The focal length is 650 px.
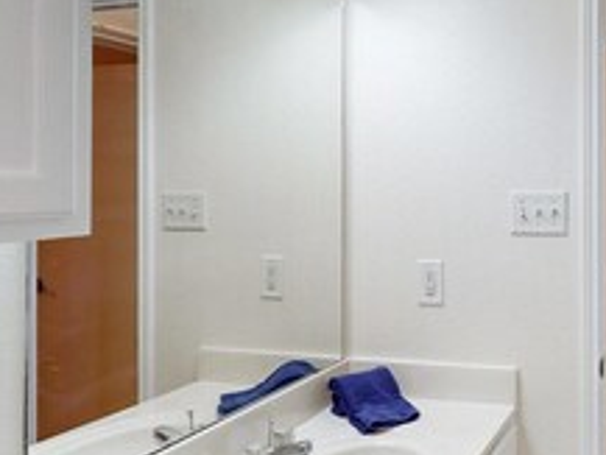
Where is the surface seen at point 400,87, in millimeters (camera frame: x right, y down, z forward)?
(279, -388, 1795)

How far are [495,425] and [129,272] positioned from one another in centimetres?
88

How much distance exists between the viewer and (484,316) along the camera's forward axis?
67.3 inches

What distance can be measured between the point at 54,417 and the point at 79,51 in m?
0.66

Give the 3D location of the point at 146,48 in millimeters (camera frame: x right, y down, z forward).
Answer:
(-264, -343, 1379)

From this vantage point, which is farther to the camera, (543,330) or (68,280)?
(543,330)

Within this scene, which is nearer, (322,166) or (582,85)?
(582,85)

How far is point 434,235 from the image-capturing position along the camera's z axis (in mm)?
1774

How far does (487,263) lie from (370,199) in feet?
1.26

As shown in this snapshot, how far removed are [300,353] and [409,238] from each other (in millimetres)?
404

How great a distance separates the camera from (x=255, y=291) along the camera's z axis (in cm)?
165

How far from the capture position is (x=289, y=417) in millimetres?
1717

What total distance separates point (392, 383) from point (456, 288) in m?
0.30

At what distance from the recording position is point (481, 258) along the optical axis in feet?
5.60

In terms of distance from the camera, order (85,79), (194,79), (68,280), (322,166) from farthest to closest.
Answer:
(322,166) → (194,79) → (68,280) → (85,79)

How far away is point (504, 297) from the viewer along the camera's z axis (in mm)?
1679

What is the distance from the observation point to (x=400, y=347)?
1.84m

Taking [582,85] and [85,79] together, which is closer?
[85,79]

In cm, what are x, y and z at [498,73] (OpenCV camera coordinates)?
(52, -41, 164)

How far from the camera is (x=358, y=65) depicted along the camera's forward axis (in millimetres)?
1859

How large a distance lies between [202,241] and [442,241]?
609 mm

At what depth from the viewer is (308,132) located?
1.77 meters

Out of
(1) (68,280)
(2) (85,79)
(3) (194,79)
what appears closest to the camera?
(2) (85,79)
